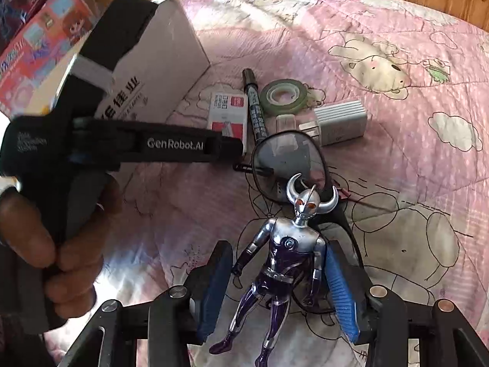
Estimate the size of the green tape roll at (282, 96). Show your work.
True size ≈ 4.9 cm
Edges: (259, 99), (307, 94)
Size in pixels = √((307 - 259)² + (99 - 94)²) = 48 px
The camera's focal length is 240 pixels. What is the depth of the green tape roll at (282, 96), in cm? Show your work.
Depth = focal length × true size / size in pixels = 240 × 4.9 / 48 = 24.5 cm
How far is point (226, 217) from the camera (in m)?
0.193
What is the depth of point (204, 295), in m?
0.075
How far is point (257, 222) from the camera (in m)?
0.186
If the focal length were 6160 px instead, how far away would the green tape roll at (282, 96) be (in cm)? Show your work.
Depth = focal length × true size / size in pixels = 6160 × 4.9 / 48 = 628.8 cm
